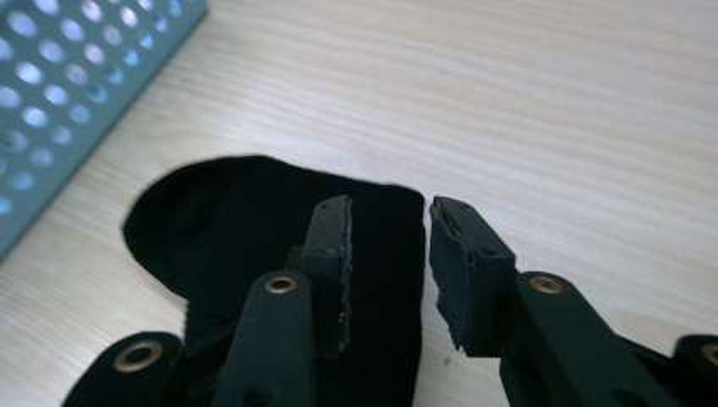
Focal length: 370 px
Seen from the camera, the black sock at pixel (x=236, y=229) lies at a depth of 184 mm.
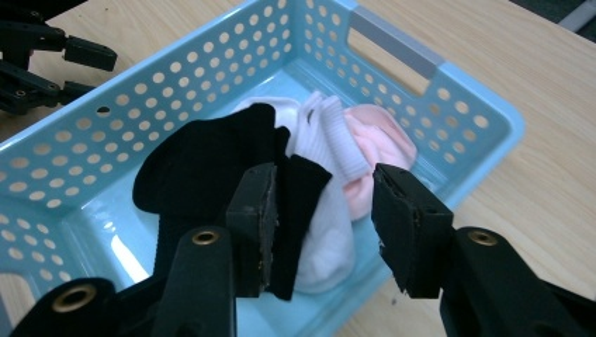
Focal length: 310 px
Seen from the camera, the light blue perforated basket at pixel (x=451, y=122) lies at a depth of 216 mm.
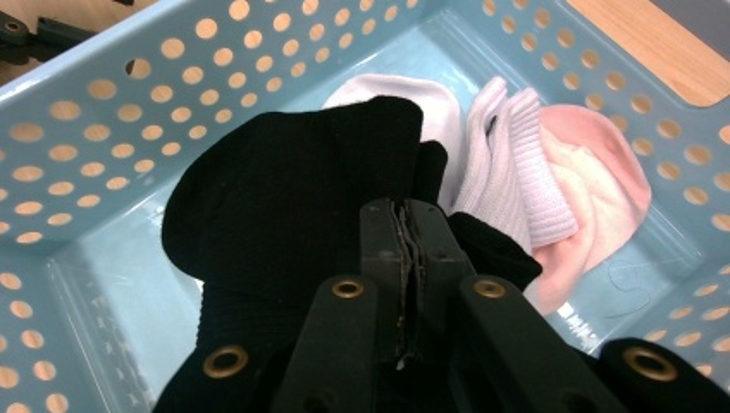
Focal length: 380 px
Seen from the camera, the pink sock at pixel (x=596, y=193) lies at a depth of 171 mm.
